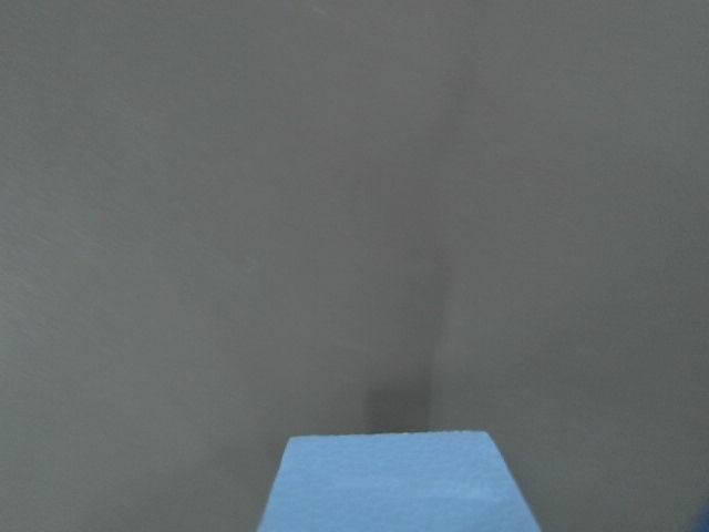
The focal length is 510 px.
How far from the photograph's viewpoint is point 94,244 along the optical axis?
0.561 ft

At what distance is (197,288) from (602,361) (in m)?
0.139

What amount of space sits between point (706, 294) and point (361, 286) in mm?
114

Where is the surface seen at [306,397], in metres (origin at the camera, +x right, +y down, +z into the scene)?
(-0.017, 0.045, 0.179)

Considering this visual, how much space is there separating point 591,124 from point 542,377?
84 mm

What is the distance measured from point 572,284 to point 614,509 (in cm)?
8.6

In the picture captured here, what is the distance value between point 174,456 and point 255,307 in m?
0.064

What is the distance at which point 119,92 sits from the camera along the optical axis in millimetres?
161

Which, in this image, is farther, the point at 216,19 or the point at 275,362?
the point at 275,362

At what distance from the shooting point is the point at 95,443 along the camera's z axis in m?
0.185

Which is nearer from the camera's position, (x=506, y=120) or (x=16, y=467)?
(x=506, y=120)

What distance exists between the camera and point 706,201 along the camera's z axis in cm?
16.3

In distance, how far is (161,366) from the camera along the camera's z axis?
0.586ft

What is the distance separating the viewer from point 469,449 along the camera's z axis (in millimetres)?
132

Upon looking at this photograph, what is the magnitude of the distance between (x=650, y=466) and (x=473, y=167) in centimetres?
12.3

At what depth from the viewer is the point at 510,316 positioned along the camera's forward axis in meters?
0.172

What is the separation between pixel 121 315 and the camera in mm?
175

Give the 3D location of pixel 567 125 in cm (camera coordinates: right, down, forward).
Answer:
(6.6, -4.4, 16.0)

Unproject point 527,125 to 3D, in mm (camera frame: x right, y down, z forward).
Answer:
(54, -44, 160)

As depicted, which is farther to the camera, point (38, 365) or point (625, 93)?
point (38, 365)

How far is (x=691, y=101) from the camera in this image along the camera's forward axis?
0.157 metres
